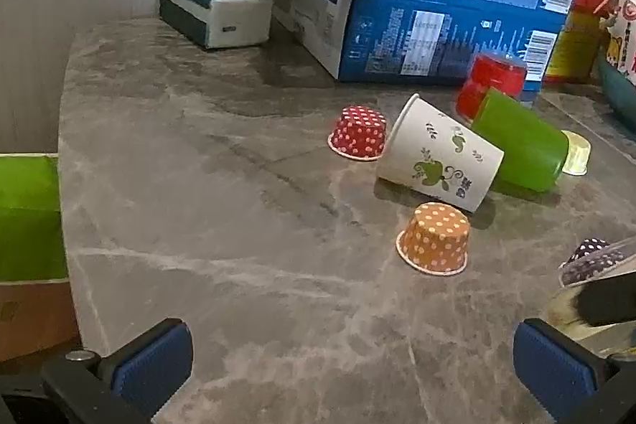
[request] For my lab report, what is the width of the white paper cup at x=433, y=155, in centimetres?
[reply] Around 5.8 centimetres, I'd say.
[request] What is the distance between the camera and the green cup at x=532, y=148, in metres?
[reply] It's about 0.424 metres away.
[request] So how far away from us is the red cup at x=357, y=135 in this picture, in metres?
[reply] 0.435 metres.
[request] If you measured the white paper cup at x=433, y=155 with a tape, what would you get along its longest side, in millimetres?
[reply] 82 millimetres, roughly.
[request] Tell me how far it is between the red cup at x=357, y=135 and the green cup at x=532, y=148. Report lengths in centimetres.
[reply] I'd say 14.5 centimetres.
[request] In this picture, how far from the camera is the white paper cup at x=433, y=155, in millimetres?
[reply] Close to 378 millimetres.
